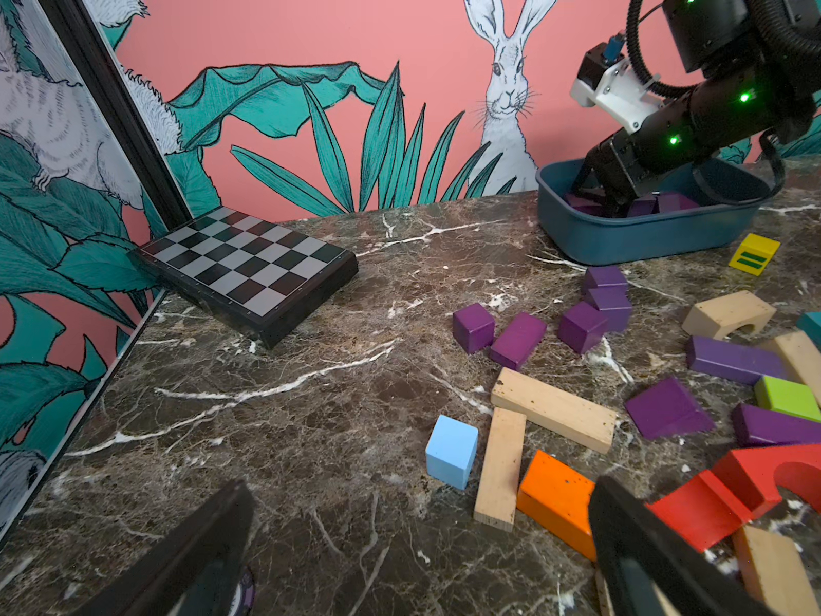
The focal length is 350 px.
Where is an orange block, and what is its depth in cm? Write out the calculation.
Location: (555, 489)
Opposite edges: (549, 531), (585, 477)
Span in the image = √((585 − 549)² + (531 − 477)²) = 65 px
True span ≈ 3.8 cm
Depth = focal length × true span / span in the image = 350 × 3.8 / 65 = 20.5 cm
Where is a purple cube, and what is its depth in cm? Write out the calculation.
Location: (473, 324)
Opposite edges: (463, 307), (483, 347)
Span in the image = √((483 − 463)² + (347 − 307)²) = 45 px
True span ≈ 4.0 cm
Depth = focal length × true span / span in the image = 350 × 4.0 / 45 = 31.1 cm
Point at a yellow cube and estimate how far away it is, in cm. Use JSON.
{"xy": [757, 249], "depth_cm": 37.0}
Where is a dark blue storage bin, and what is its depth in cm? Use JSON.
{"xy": [596, 240], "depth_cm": 38.2}
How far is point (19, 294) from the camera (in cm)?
31.9
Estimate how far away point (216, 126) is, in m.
0.502
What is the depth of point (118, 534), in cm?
23.4
